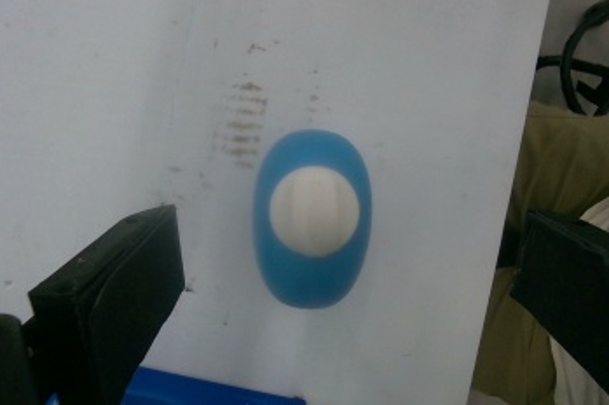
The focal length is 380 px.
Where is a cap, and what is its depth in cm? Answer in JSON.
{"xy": [314, 212], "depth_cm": 12.9}
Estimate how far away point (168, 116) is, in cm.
32.2
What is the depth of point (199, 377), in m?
0.33
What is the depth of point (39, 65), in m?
0.32
